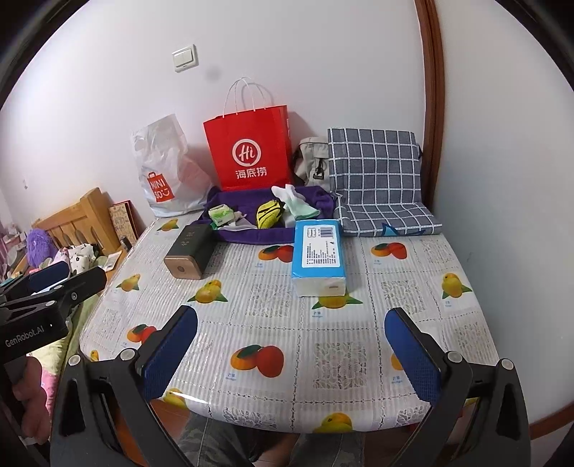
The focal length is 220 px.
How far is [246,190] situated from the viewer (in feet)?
2.175

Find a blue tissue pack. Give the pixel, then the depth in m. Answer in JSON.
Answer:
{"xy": [318, 255], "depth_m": 0.383}

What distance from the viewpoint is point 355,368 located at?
0.905ft

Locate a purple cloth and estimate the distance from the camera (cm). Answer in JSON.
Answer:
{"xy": [258, 234], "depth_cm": 49.9}

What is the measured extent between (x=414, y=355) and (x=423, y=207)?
571mm

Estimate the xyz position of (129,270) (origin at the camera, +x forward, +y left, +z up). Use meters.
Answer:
(0.492, 0.451, -0.071)

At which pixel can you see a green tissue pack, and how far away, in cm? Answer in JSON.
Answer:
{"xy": [222, 213], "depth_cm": 56.0}

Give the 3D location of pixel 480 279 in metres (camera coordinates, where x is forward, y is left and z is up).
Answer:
(0.437, -0.520, -0.096)

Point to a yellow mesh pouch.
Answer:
(268, 213)

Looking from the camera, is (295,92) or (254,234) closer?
(254,234)

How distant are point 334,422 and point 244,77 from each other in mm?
851

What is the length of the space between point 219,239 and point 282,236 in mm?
159

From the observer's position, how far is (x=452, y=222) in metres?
0.577

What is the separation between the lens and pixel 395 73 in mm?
491

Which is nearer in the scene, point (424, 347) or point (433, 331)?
point (424, 347)

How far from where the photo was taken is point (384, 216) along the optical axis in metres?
0.520

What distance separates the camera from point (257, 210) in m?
0.624

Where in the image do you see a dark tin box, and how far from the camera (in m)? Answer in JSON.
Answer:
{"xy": [189, 251], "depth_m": 0.425}

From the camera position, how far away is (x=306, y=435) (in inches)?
9.12

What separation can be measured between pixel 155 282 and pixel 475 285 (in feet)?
2.789

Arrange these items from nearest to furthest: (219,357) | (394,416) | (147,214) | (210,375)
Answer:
(394,416), (210,375), (219,357), (147,214)

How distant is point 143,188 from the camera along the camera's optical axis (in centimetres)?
61.5
